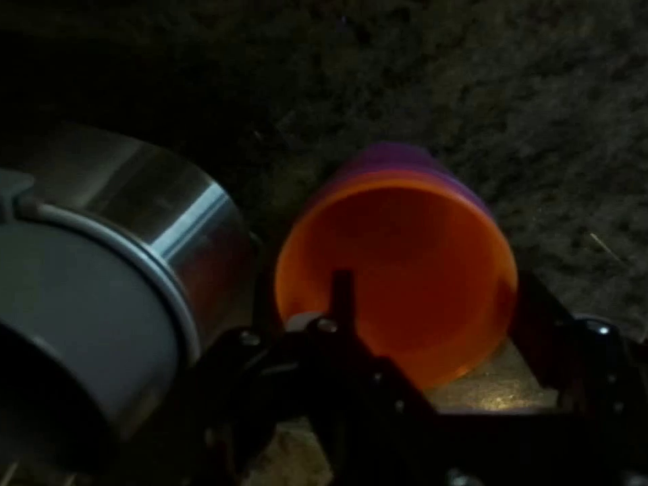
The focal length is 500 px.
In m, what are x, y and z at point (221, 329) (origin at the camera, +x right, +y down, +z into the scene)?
(-0.038, 0.032, 0.184)

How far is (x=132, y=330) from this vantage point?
0.143 meters

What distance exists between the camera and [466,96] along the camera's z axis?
0.231m

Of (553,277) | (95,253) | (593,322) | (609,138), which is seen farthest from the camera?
(553,277)

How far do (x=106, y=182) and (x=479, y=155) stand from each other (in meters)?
0.168

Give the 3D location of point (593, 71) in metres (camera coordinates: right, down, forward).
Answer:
(0.122, -0.078, 0.221)

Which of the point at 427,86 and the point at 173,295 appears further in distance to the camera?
the point at 427,86

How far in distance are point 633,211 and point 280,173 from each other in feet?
0.587

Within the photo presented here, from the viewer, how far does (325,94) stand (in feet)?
0.783

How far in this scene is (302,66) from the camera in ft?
0.770

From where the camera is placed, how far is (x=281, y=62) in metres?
0.235

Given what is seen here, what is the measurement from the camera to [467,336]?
0.570 feet

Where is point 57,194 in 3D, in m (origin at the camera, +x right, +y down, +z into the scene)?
(-0.079, -0.014, 0.149)

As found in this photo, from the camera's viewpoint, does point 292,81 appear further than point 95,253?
Yes

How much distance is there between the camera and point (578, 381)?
0.105m

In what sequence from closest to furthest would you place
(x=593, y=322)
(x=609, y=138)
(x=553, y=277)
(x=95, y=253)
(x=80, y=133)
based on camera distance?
(x=593, y=322)
(x=95, y=253)
(x=80, y=133)
(x=609, y=138)
(x=553, y=277)

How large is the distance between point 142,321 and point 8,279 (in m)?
0.035

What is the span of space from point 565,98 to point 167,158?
0.178 m

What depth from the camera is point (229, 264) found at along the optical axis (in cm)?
18.5

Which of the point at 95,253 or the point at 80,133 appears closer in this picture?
the point at 95,253

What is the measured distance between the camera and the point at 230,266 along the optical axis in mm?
186

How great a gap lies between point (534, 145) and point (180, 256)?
0.570 feet

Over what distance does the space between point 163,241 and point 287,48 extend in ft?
0.402
